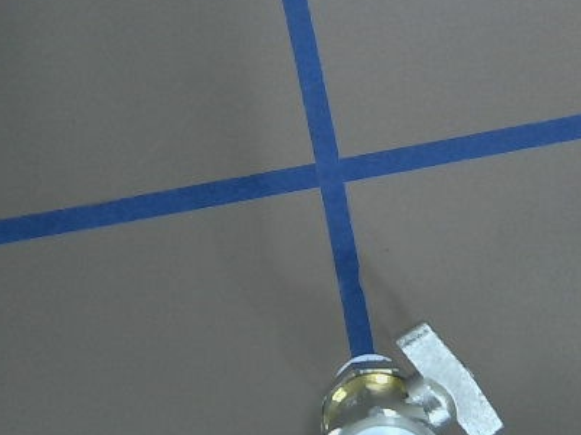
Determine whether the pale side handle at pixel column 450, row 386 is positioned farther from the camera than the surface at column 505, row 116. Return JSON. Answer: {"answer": false}
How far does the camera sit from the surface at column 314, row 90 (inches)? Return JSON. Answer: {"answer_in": 10.6}
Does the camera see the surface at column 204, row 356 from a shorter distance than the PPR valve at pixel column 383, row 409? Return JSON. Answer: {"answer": false}
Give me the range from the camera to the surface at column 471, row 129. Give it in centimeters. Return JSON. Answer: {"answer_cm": 26.4}
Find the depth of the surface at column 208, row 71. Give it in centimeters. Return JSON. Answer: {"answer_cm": 27.1}
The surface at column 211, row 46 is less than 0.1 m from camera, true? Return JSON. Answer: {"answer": false}
